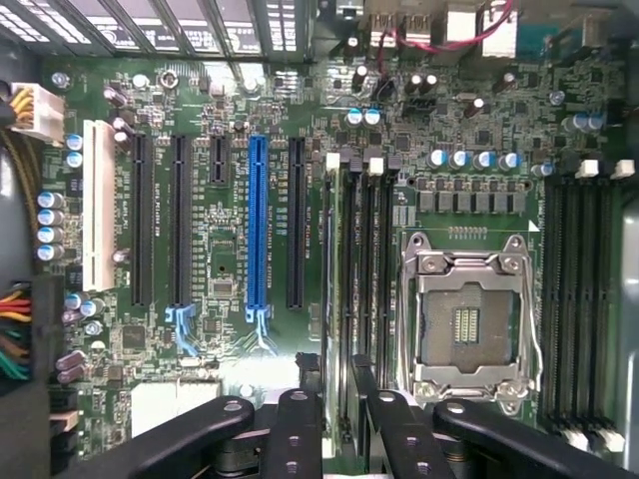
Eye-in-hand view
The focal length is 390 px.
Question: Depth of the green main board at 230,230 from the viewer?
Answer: 21.5 cm.

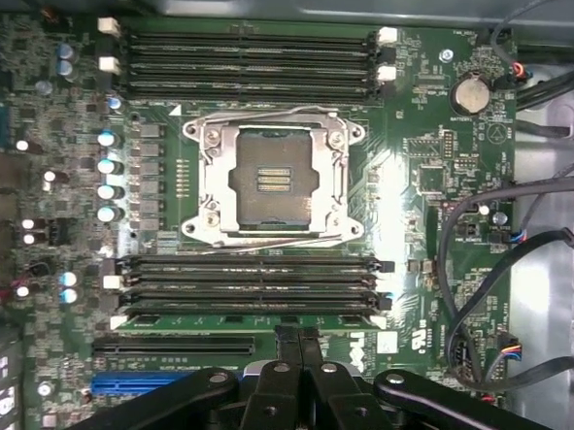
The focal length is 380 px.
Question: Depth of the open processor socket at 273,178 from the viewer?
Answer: 21.9 cm.

